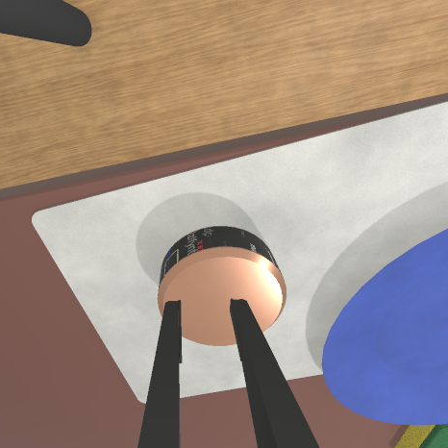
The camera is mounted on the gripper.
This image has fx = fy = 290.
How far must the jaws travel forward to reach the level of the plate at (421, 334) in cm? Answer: ~7.6 centimeters
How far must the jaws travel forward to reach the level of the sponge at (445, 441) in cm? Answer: ~5.4 centimeters
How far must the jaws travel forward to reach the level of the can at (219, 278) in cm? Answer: ~4.9 centimeters
